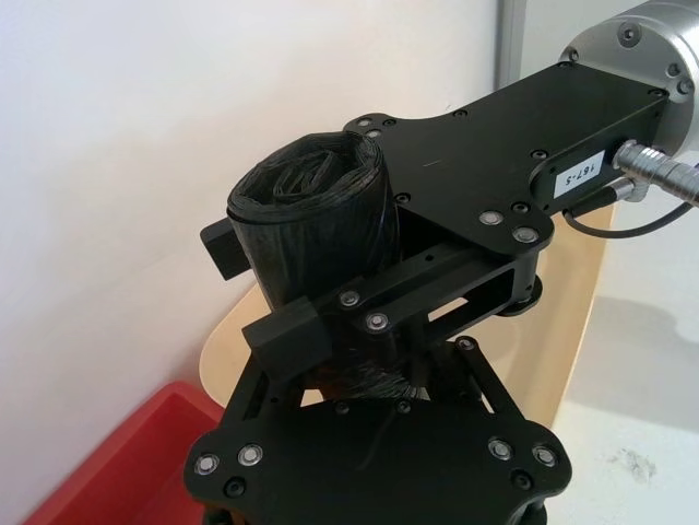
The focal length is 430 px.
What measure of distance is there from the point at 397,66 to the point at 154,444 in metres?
0.432

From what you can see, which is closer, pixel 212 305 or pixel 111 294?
pixel 111 294

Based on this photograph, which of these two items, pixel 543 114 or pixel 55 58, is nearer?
pixel 543 114

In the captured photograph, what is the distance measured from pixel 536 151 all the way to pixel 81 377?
11.28 inches

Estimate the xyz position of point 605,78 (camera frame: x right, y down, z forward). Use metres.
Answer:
(0.085, -0.061, 0.141)

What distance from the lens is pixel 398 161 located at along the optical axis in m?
0.145

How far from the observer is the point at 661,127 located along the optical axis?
0.135 meters

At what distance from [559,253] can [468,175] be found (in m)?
0.386

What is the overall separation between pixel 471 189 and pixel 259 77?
0.868ft

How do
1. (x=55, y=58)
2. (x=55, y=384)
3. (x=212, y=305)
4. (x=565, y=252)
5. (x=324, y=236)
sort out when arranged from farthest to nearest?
(x=565, y=252)
(x=212, y=305)
(x=55, y=384)
(x=55, y=58)
(x=324, y=236)

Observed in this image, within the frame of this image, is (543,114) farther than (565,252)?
No

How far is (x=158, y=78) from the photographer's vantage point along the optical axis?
0.261 m

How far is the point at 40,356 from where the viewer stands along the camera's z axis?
24.5cm

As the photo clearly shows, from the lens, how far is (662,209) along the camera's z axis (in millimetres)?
477

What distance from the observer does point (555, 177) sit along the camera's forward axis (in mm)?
120

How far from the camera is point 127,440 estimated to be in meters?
0.287

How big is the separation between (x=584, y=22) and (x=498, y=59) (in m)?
0.157

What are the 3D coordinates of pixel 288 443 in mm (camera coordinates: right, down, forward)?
(-15, 44, 106)

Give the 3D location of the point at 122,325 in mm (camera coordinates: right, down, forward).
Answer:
(-151, 41, 286)

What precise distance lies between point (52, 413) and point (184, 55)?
0.236 metres

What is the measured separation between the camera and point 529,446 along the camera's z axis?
0.101 metres

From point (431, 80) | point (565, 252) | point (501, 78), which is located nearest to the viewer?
point (565, 252)

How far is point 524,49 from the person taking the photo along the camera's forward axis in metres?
0.678
